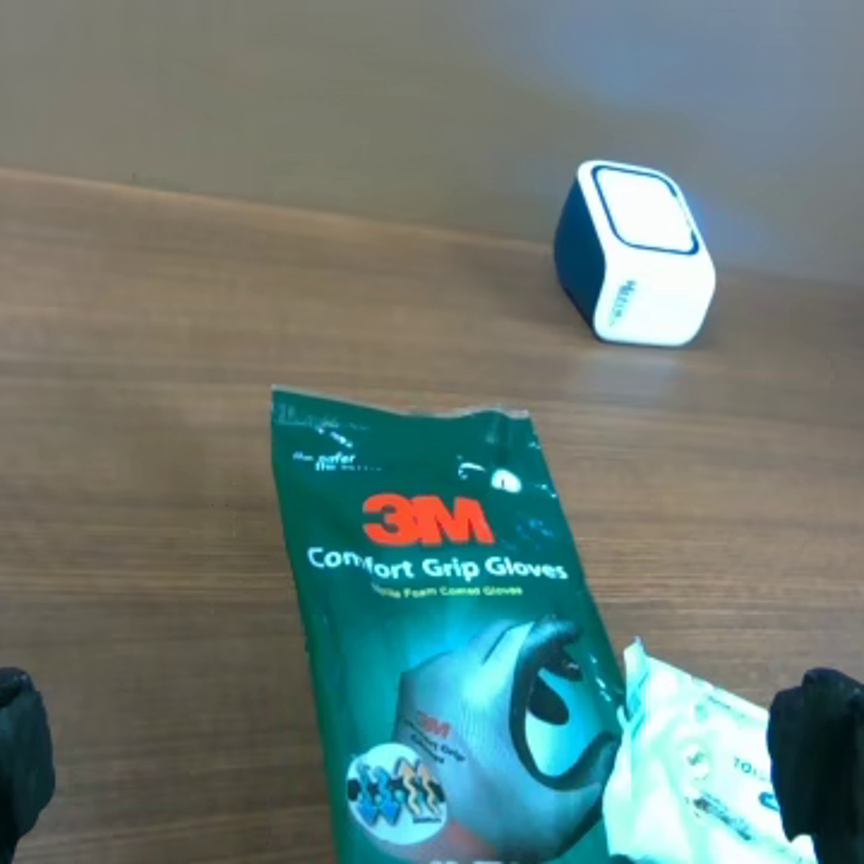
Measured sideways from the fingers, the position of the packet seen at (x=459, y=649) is 1.5 centimetres to the right.
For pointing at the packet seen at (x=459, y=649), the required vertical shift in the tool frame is down.
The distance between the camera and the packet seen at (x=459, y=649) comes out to 28.7 centimetres.
